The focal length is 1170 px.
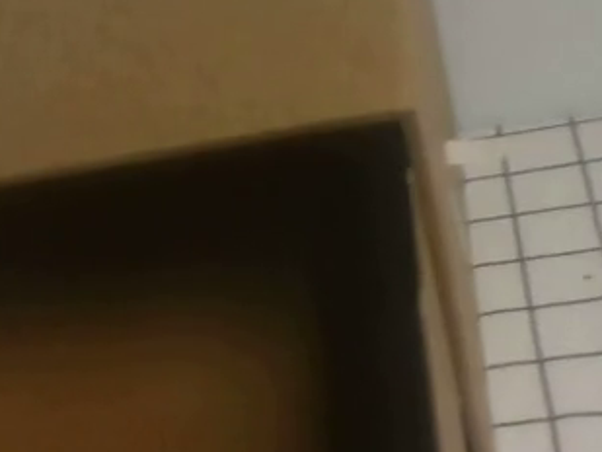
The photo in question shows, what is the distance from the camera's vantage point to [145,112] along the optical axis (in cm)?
39.9

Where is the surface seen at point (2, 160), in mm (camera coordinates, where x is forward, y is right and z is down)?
(398, -101, -22)

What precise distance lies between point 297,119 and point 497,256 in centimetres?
36.4

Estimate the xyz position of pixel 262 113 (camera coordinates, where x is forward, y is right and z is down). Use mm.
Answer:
(381, -13, -37)

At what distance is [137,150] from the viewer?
0.384 meters

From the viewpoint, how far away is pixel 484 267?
27.95 inches

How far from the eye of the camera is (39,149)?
39.8 cm

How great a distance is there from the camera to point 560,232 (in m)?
0.717

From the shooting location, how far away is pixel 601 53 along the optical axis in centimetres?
76.1

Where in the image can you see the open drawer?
(82, 394)

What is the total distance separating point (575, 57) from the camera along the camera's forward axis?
765 mm

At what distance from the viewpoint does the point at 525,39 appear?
0.755 m
